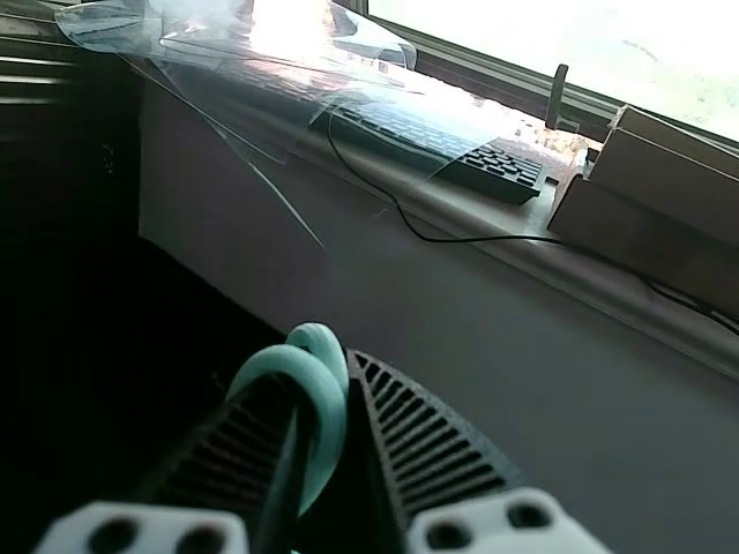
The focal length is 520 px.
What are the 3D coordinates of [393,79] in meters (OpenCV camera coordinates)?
(0.013, -0.261, 0.687)

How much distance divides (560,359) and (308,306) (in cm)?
30.1

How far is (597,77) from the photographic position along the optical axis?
0.866 m

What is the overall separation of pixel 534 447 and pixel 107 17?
2.051 feet

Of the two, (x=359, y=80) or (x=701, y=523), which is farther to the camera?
(x=359, y=80)

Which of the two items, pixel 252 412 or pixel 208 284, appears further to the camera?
pixel 208 284

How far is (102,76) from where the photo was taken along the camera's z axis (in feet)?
2.323

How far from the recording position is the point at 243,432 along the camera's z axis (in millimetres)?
100

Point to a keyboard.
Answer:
(462,146)

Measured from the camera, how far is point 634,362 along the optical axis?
420 mm

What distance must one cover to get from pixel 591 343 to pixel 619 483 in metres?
0.139

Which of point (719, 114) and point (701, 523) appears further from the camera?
point (719, 114)

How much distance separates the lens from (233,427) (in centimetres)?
10.0

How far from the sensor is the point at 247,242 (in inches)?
26.01

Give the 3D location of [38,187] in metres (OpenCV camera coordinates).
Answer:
(-0.464, -0.120, 0.702)

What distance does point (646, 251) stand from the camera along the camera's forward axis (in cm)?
40.7

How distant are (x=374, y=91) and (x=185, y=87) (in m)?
0.209

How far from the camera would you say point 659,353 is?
1.331ft
